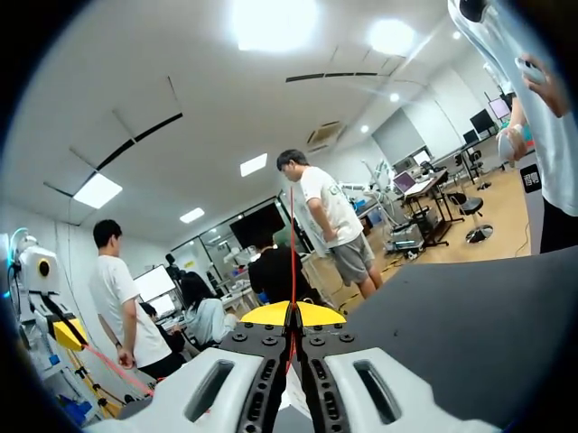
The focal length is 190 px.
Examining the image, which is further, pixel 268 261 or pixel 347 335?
pixel 268 261

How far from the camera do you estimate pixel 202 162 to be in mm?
2631

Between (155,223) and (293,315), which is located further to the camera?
(155,223)

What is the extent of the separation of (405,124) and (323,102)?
302.4 centimetres

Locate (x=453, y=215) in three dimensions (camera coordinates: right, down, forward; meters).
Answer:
(2.520, -0.087, 2.218)

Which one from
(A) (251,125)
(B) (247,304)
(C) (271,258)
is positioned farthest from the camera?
(A) (251,125)

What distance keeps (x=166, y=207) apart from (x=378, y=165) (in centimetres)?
405.9

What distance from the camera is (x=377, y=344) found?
303 mm

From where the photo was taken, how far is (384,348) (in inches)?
11.01

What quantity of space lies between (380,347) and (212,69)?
80.90 inches

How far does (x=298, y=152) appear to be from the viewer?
4.977 feet

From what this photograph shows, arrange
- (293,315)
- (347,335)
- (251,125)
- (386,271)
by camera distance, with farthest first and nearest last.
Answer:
(251,125)
(386,271)
(293,315)
(347,335)

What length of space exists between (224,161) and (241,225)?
4.685ft

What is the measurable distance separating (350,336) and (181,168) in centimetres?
300.2

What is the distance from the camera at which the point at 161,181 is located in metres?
2.345

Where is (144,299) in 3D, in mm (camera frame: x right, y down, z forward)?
(-1995, 1051, 1805)

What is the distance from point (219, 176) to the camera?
132.08 inches

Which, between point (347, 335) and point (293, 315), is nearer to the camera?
point (347, 335)

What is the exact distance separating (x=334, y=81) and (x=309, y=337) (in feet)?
9.892

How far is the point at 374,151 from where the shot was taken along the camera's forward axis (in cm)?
521.0

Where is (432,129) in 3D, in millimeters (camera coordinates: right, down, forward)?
(3501, -2314, 3465)

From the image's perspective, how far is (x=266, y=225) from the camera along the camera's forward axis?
7.374 ft

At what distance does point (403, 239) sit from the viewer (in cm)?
224.8
